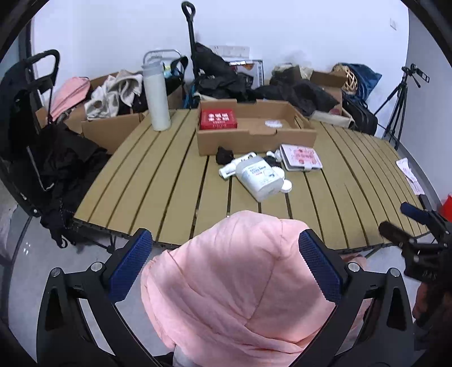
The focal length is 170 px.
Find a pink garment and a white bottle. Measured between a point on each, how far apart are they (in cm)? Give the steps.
Pink garment: pixel (237, 296), depth ≈ 16.2 cm
White bottle: pixel (256, 175), depth ≈ 31.6 cm
Gap in the image plane ≈ 14.4 cm
Depth gap = 31.6 - 16.2 = 15.4 cm
Distance = sqrt(gap in the image plane^2 + depth gap^2) = sqrt(14.4^2 + 15.4^2) = 21.1 cm
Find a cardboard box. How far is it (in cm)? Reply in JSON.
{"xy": [251, 135], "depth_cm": 38.7}
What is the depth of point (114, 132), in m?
0.642
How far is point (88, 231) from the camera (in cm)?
60.0
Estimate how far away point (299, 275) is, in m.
0.149
